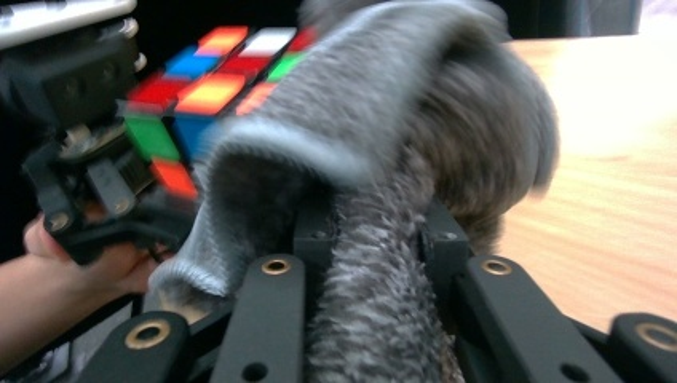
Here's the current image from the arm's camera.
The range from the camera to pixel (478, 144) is 0.092 m.
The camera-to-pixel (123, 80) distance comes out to 0.180 m.
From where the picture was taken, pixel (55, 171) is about 0.158 m away.
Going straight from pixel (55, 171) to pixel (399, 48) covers 0.166 m.
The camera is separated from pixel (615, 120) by 0.305 m.
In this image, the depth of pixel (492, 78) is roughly 0.088 m.
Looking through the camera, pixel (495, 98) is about 0.088 m away.
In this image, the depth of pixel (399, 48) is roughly 0.080 m.
